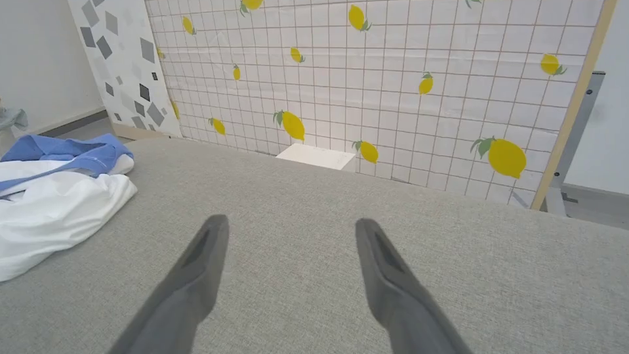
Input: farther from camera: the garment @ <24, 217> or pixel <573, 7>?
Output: Pixel <573, 7>.
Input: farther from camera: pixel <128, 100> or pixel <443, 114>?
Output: Pixel <128, 100>.
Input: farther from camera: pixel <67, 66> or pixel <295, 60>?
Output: Pixel <67, 66>.
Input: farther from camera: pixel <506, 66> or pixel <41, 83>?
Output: Pixel <41, 83>.
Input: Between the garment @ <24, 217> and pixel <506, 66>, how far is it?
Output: 34.0 inches.
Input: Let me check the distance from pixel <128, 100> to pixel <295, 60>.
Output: 37.5 inches.
